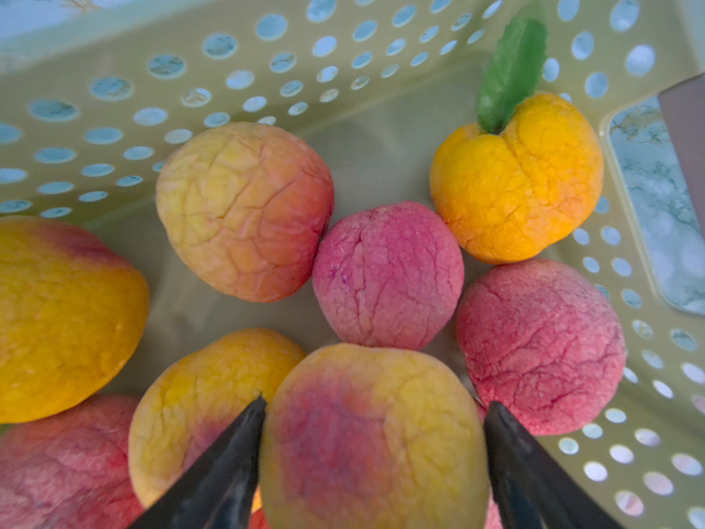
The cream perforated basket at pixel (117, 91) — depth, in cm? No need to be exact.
9 cm.

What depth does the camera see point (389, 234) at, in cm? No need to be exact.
11 cm.

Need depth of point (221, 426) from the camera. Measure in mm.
104 mm.

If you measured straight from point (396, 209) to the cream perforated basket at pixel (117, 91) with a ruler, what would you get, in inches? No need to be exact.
4 in.

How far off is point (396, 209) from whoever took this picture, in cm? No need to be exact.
11 cm.

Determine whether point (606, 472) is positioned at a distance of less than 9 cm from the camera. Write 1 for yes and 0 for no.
0

